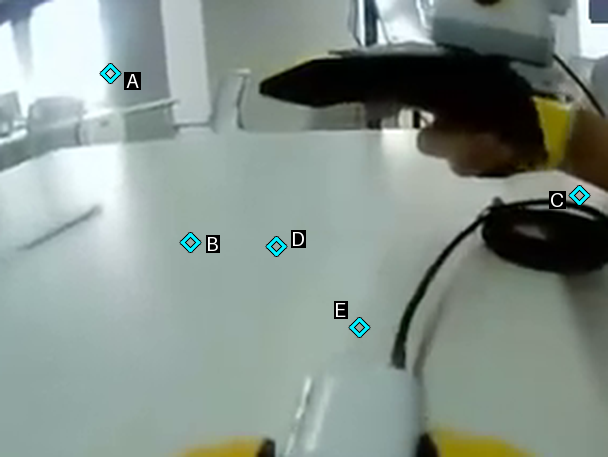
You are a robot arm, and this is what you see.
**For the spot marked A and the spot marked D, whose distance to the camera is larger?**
The farther one is the spot marked A.

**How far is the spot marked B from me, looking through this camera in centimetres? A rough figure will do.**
Close to 35 cm.

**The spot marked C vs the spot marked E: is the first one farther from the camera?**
Yes

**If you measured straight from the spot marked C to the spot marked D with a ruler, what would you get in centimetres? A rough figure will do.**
Just about 28 cm.

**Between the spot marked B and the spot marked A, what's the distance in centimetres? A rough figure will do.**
Looks like 488 cm.

